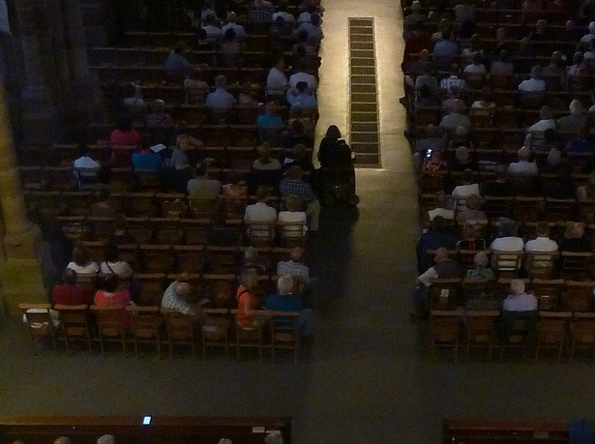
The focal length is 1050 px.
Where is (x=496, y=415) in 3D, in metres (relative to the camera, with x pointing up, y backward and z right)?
(-2.23, -12.15, 2.30)

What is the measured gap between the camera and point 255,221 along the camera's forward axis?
14.2m

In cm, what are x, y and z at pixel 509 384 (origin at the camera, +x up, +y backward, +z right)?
(-194, -1261, 254)

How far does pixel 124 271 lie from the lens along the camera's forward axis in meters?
13.3

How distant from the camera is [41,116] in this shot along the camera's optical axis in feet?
56.0

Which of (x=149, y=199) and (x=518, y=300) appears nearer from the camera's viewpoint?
(x=518, y=300)

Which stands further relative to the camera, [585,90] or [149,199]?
[585,90]

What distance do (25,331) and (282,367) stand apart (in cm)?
332

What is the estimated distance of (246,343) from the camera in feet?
42.7

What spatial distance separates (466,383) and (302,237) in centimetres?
309

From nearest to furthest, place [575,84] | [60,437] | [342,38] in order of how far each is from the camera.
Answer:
[60,437], [575,84], [342,38]

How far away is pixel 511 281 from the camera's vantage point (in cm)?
1281

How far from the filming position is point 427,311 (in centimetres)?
1359

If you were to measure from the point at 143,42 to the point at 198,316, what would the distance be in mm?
9717

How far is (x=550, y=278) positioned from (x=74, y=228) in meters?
6.30

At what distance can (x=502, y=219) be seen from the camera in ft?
45.8

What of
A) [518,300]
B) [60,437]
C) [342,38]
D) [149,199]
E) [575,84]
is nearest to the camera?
[60,437]

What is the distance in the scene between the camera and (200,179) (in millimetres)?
14787

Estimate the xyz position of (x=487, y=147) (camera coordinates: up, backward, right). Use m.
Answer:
(1.17, -16.45, 2.99)

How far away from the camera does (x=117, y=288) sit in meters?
13.1

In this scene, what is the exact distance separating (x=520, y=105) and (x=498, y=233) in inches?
174

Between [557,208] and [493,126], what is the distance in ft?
9.07

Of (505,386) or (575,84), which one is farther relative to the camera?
(575,84)
